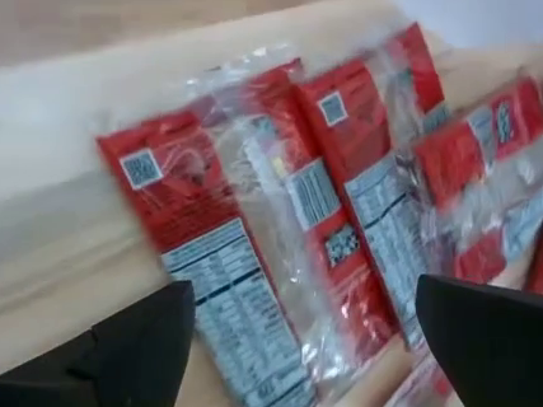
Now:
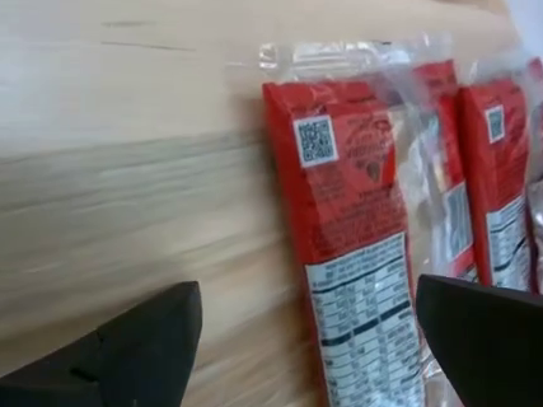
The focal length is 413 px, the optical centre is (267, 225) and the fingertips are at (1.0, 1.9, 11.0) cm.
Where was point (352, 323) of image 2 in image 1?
[206, 290]
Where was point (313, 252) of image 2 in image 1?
[163, 245]
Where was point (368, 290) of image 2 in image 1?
[214, 265]
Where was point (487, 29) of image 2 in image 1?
[356, 12]
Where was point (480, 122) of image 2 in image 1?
[314, 112]
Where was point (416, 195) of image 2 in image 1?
[249, 186]
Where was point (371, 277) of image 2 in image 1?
[215, 255]
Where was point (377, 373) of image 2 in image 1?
[239, 323]
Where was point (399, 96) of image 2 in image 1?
[224, 112]
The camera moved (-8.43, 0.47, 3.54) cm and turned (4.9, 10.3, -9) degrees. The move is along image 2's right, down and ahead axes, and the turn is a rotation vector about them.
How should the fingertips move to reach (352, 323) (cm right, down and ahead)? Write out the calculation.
Match in image 1: (206, 290)
Lens distortion: small
Corrected for the turn = (206, 290) rotated by (-4.9, -10.3, 9) degrees = (113, 314)
Disparity in x = 113 − 352 = -239 px
Pixels from centre = 113 − 267 = -154 px
Depth = (focal length × move right − pixels from centre × move ahead) ÷ disparity = (413 × (-8.43) − (-154) × 3.54) ÷ (-239) = (-3481.59 − (-545.16)) ÷ (-239) = -2936.43 ÷ (-239) = 12.3 cm
Right of the camera = (x − centre x) × depth ÷ focal length = (352 − 267) × 12.3 ÷ 413 = 2.5 cm
Down from the camera = (y − centre y) × depth ÷ focal length = (323 − 225) × 12.3 ÷ 413 = 2.9 cm
Offset = (right, down, depth) − fingertips = (2.5, 2.9, 12.3) − (1.0, 1.9, 11.0) = (1.5, 1.0, 1.3) cm
Is that point where the fingertips would close? maybe
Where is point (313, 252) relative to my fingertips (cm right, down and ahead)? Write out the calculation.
Match in image 1: (163, 245)
Lens distortion: small
Corrected for the turn = (163, 245) rotated by (-4.9, -10.3, 9) degrees = (74, 259)
Disparity in x = 74 − 313 = -239 px
Pixels from centre = 74 − 267 = -193 px
Depth = (focal length × move right − pixels from centre × move ahead) ÷ disparity = (413 × (-8.43) − (-193) × 3.54) ÷ (-239) = (-3481.59 − (-683.22)) ÷ (-239) = -2798.37 ÷ (-239) = 11.7 cm
Right of the camera = (x − centre x) × depth ÷ focal length = (313 − 267) × 11.7 ÷ 413 = 1.3 cm
Down from the camera = (y − centre y) × depth ÷ focal length = (252 − 225) × 11.7 ÷ 413 = 0.8 cm
Offset = (right, down, depth) − fingertips = (1.3, 0.8, 11.7) − (1.0, 1.9, 11.0) = (0.3, -1.1, 0.7) cm
Is that point where the fingertips would close? maybe
